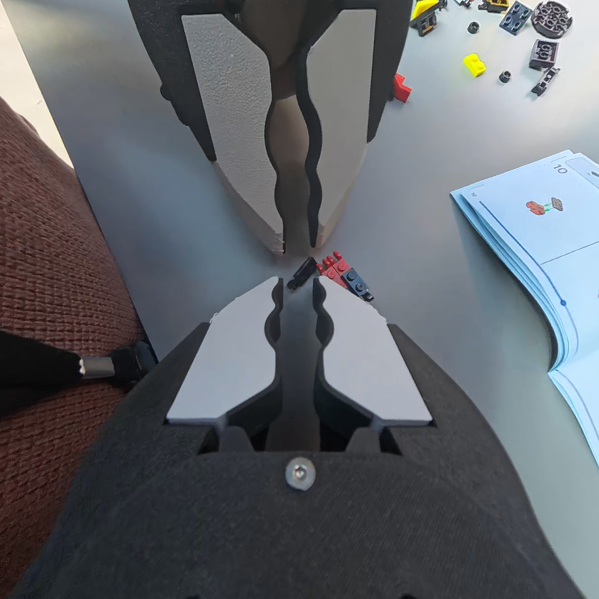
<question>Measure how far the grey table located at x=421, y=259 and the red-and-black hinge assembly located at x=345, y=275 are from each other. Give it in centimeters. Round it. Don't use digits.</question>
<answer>Five centimetres</answer>
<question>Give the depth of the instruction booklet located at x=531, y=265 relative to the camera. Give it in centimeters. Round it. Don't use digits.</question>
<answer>Fourteen centimetres</answer>
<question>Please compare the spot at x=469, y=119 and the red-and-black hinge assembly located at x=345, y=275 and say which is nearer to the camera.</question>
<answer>The red-and-black hinge assembly located at x=345, y=275</answer>
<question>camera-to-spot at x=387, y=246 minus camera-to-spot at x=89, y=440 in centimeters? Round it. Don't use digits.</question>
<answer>Six centimetres</answer>
